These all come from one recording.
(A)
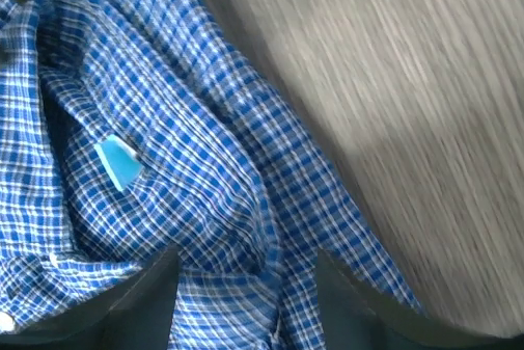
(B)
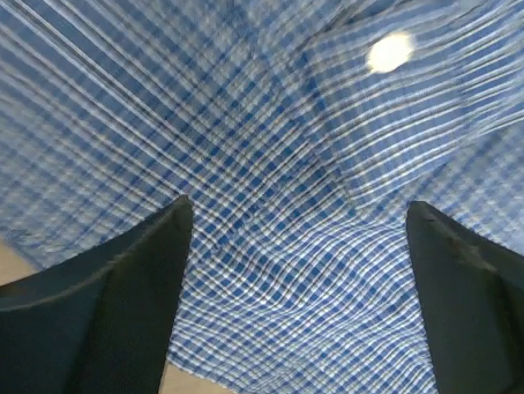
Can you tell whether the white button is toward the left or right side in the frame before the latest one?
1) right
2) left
2) left
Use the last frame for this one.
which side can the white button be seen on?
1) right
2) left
1) right
